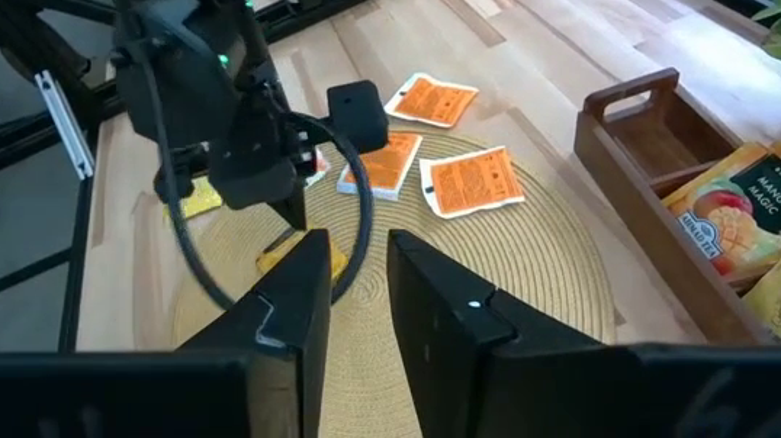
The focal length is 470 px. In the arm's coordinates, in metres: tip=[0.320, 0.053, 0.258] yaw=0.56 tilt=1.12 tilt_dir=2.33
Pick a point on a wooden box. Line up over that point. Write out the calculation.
Wooden box: at (649, 145)
Spot straight below the gripper: below the image
Gap right in the image ≈ 0.174 m
Gap up in the image ≈ 0.217 m
Image right, in the arm's axes = (cos(yaw), sin(yaw)) = (cos(0.56), sin(0.56)) = (0.847, 0.531)
Image up, in the arm's axes = (-sin(yaw), cos(yaw)) = (-0.531, 0.847)
Move = gap right · image right + gap up · image up = 0.174 · (0.847, 0.531) + 0.217 · (-0.531, 0.847) = (0.032, 0.276) m
Goal = tip + move = (0.320, 0.053) + (0.032, 0.276) = (0.352, 0.329) m
Distance to move = √(0.032² + 0.276²) = 0.278 m
Lined up before the move (within 0.02 m)? 0.278 ≥ 0.02, so no
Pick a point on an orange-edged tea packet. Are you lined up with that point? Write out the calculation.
Orange-edged tea packet: at (388, 163)
Spot straight below the gripper: below the image
Gap right in the image ≈ -0.045 m
Gap up in the image ≈ 0.258 m
Image right, in the arm's axes = (cos(yaw), sin(yaw)) = (cos(0.56), sin(0.56)) = (0.847, 0.531)
Image up, in the arm's axes = (-sin(yaw), cos(yaw)) = (-0.531, 0.847)
Move = gap right · image right + gap up · image up = -0.045 · (0.847, 0.531) + 0.258 · (-0.531, 0.847) = (-0.175, 0.195) m
Goal = tip + move = (0.320, 0.053) + (-0.175, 0.195) = (0.145, 0.248) m
Distance to move = √((-0.175)² + 0.195²) = 0.262 m
Lined up (within 0.02 m)? 0.262 ≥ 0.02, so no
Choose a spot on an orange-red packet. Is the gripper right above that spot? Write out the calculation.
Orange-red packet: at (472, 184)
Spot straight below the gripper: below the image
Gap right in the image ≈ 0.028 m
Gap up in the image ≈ 0.212 m
Image right, in the arm's axes = (cos(yaw), sin(yaw)) = (cos(0.56), sin(0.56)) = (0.847, 0.531)
Image up, in the arm's axes = (-sin(yaw), cos(yaw)) = (-0.531, 0.847)
Move = gap right · image right + gap up · image up = 0.028 · (0.847, 0.531) + 0.212 · (-0.531, 0.847) = (-0.089, 0.194) m
Goal = tip + move = (0.320, 0.053) + (-0.089, 0.194) = (0.231, 0.247) m
Distance to move = √((-0.089)² + 0.194²) = 0.213 m
Lined up (within 0.02 m)? 0.213 ≥ 0.02, so no
